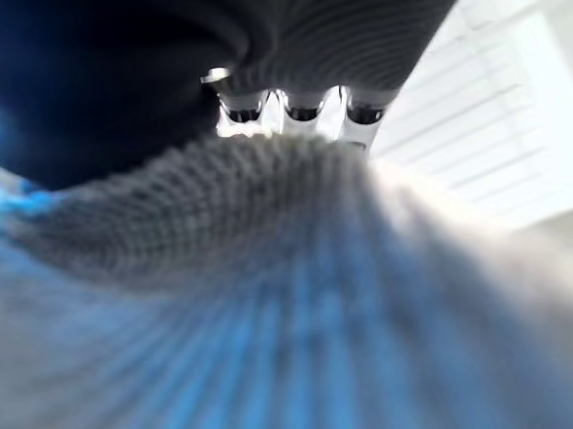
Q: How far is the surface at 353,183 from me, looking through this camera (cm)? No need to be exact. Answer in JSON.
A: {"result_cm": 9}
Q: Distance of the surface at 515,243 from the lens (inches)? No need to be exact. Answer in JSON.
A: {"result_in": 3}
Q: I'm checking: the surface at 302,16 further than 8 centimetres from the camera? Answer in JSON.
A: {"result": false}
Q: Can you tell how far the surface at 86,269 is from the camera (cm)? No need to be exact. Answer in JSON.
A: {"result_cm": 7}
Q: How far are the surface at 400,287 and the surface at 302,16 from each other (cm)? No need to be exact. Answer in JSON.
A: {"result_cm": 6}
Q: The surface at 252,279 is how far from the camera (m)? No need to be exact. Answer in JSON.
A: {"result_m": 0.07}
